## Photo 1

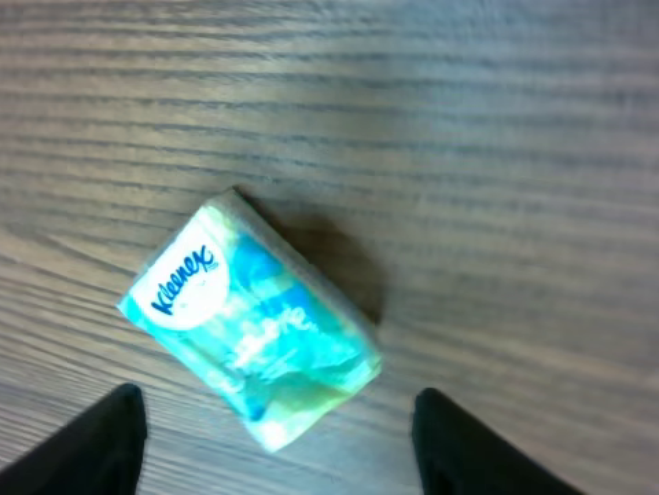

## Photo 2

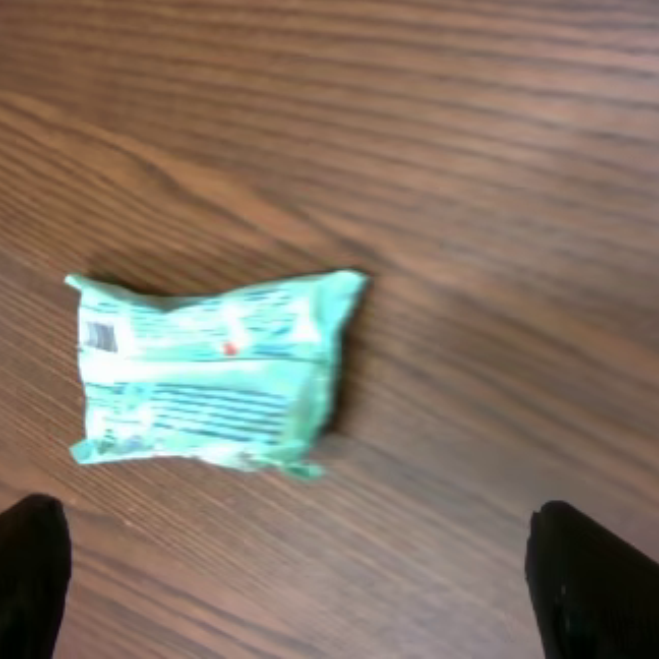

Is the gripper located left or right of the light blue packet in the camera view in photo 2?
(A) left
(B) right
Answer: B
